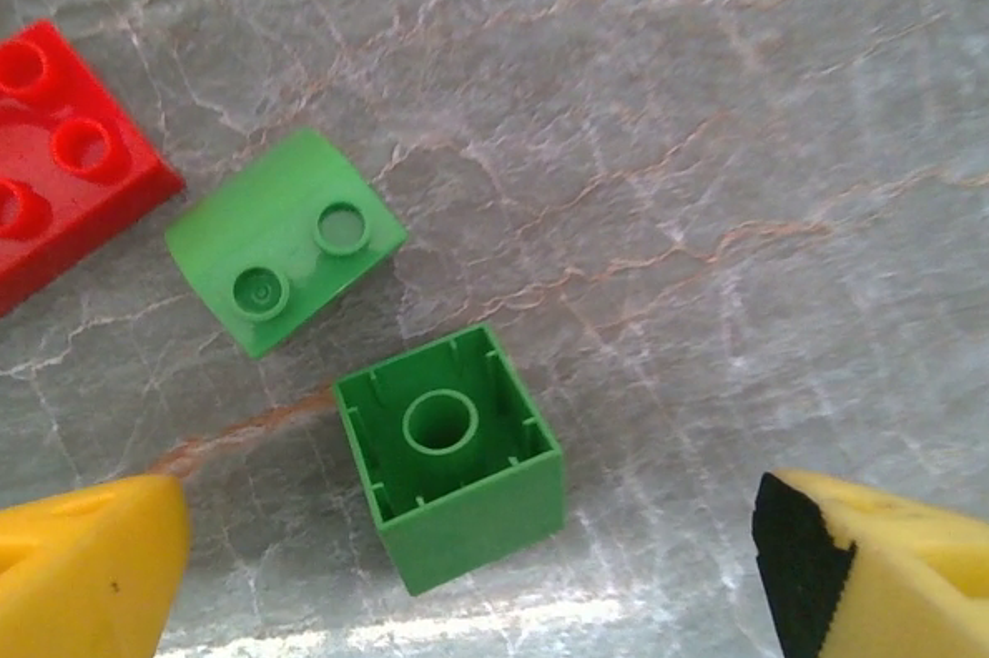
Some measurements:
Prompt: For a grab at the centre of this view, which way would the grab be too far relative to the red brick at [14, 183], left or right?
Response: Right

Prompt: If I tell a helper to swap the upturned green brick at [454, 477] with the red brick at [14, 183], in which direction would they carry the red brick at [14, 183] across the image, right or left?
Response: Right

